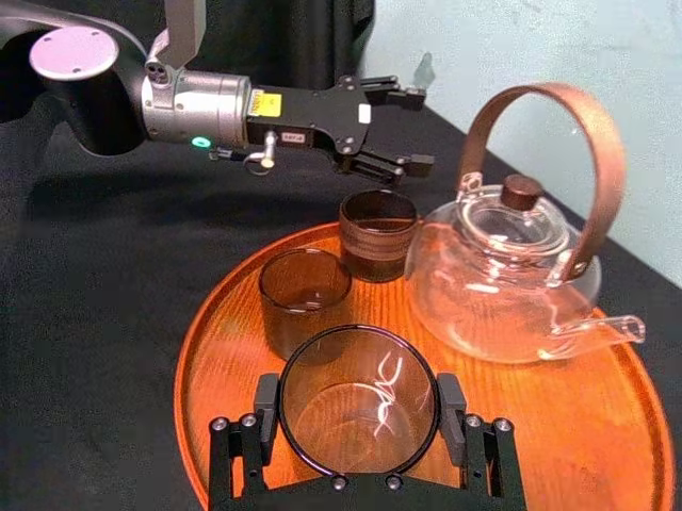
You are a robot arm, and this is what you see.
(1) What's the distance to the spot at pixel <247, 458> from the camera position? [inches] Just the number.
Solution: 5.7
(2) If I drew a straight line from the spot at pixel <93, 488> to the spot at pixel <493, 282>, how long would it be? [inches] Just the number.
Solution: 10.9
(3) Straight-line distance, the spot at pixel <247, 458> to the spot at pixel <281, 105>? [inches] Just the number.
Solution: 10.8
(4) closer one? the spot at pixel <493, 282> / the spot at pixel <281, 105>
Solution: spot at pixel <493, 282>
